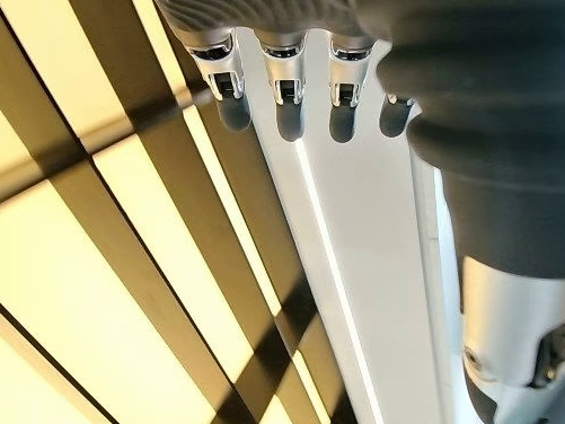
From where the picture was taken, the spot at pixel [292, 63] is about 0.17 m away.
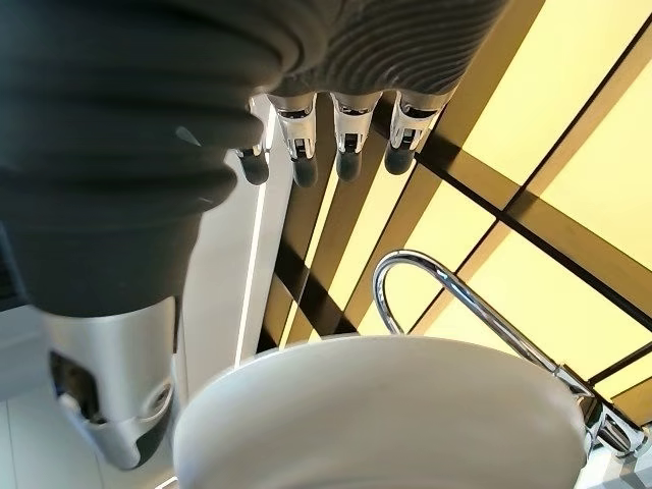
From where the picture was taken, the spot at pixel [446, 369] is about 0.16 m away.
